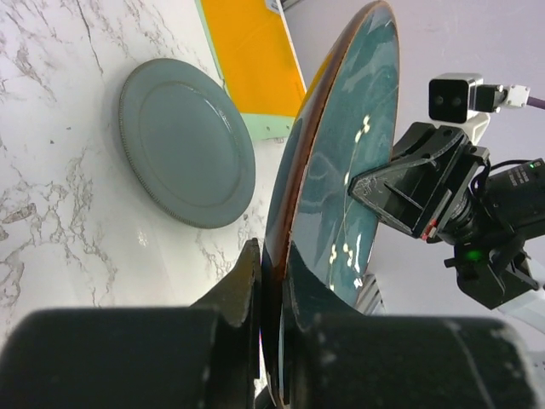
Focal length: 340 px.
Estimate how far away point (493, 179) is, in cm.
32.9
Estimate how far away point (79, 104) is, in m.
0.330
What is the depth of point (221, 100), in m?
0.485
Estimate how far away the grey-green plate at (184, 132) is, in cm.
40.8
